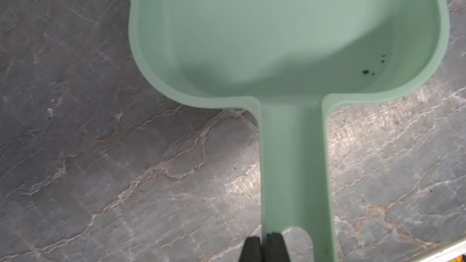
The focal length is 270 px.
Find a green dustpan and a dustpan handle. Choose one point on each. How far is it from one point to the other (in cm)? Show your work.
Green dustpan: at (288, 11), depth ≈ 14.6 cm
Dustpan handle: at (294, 149), depth ≈ 10.1 cm
Offset across the image ≈ 6.2 cm
Depth offset = 14.6 - 10.1 = 4.5 cm
Distance = √(offset across the image² + depth offset²) = √(6.2² + 4.5²) = 7.7 cm
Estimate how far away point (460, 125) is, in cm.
17.7
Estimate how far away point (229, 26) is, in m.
0.146
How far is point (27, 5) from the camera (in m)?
0.165
